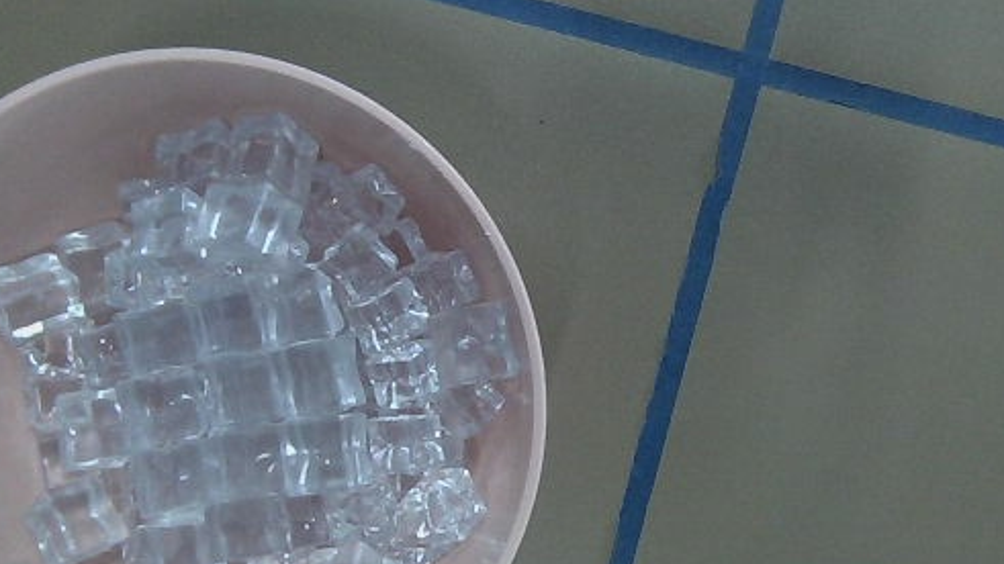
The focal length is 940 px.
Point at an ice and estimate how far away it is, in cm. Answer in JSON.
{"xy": [31, 291], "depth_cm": 30.9}
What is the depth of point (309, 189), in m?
0.307
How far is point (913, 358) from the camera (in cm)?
35.9
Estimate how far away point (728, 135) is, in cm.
35.6
